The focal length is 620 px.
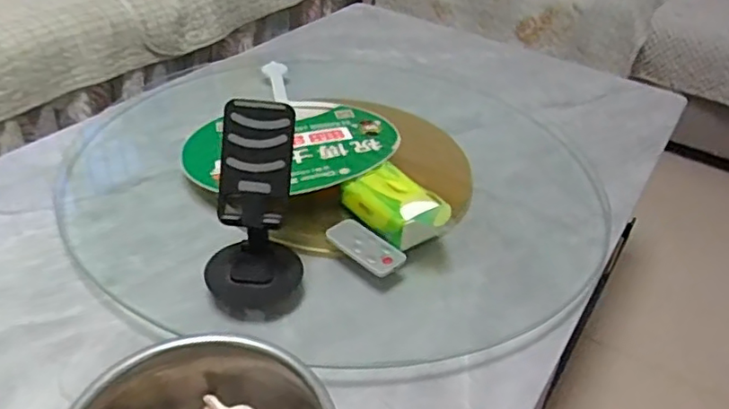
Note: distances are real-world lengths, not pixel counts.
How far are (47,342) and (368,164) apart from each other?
373 millimetres

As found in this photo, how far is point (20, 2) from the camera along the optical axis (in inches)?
52.06

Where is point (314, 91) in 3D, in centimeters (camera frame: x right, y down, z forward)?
(-8.0, -18.2, 100.0)

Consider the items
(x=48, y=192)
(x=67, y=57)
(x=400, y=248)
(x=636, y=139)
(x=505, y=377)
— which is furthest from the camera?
(x=67, y=57)

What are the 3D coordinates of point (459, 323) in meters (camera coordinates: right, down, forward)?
(0.093, 0.117, 0.609)

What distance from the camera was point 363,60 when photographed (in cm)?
110.2

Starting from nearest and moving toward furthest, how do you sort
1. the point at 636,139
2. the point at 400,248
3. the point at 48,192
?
1. the point at 400,248
2. the point at 48,192
3. the point at 636,139

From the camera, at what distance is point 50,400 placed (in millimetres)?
518

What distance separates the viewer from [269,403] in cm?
48.9

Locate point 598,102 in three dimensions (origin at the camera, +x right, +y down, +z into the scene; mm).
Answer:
(405, -176, 1072)

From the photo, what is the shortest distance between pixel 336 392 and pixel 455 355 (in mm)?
120

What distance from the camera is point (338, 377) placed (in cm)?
54.7

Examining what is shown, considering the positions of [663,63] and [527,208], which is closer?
[527,208]

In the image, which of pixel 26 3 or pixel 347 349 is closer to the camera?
pixel 347 349

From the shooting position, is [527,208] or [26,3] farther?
[26,3]

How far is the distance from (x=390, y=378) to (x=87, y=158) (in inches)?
19.22

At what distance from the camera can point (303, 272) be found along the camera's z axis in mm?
641

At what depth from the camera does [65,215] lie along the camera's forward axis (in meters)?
0.702

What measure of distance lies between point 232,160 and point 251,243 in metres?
0.090

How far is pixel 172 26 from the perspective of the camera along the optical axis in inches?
57.93

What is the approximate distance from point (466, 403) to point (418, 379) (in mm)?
47

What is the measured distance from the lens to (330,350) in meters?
0.574

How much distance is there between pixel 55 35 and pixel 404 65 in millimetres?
713
